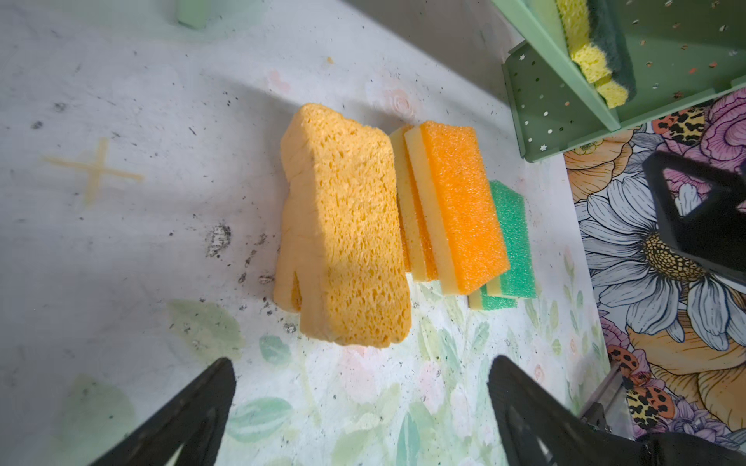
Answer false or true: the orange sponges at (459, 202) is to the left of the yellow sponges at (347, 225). false
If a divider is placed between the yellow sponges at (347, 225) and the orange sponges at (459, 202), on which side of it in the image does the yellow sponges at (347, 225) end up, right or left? left
